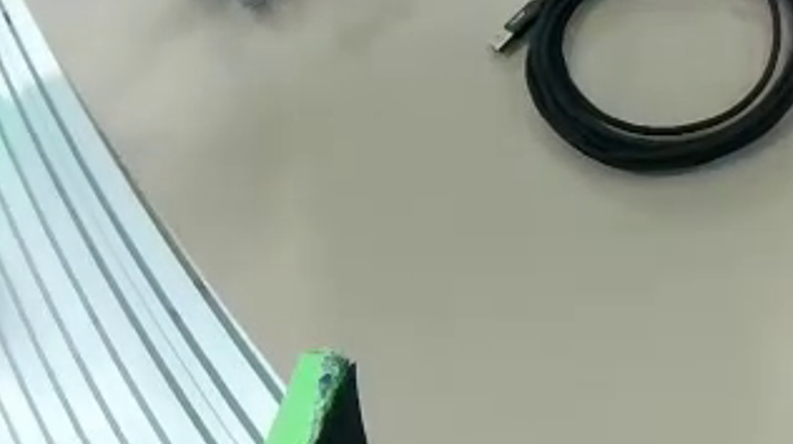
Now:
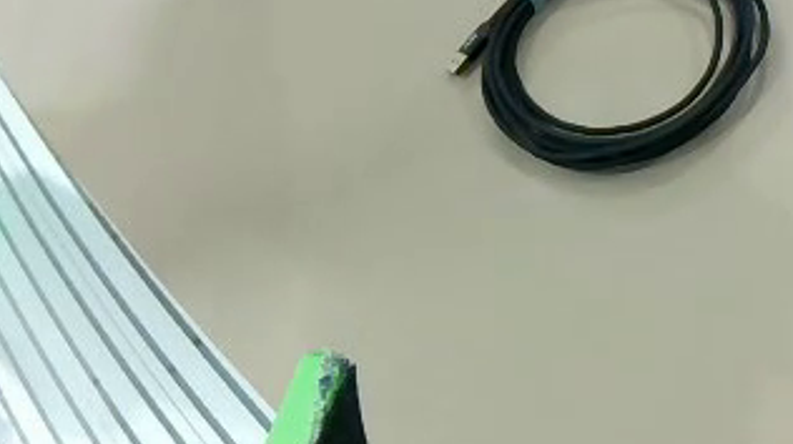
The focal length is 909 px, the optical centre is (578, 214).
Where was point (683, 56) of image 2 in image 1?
[738, 59]
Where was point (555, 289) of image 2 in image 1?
[587, 290]
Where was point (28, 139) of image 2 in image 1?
[41, 55]
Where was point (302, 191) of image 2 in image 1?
[330, 156]
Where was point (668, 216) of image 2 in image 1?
[709, 227]
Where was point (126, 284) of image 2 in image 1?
[133, 220]
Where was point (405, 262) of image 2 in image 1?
[433, 243]
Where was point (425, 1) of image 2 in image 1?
out of view
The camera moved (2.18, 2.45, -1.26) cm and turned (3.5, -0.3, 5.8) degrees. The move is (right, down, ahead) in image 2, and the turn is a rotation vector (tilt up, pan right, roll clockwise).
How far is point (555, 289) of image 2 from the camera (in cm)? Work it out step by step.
Same point in image 1: (587, 290)
Lens distortion: small
With the camera's turn undone = (587, 290) rotated by (-3.5, 0.3, -5.8) degrees = (602, 345)
Parallax in y = 345 − 289 = 56 px
Pixels from centre = 345 − 214 = 131 px
Depth = (focal length × move down − pixels from centre × move ahead) / parallax = (909 × 2.45 − 131 × (-1.26)) / 56 = (2227.05 − (-165.06)) / 56 = 2392.11 / 56 = 42.7 cm
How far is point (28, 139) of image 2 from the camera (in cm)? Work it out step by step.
Same point in image 1: (41, 55)
Lens distortion: too large to triangulate
Depth ≈ 80.8 cm
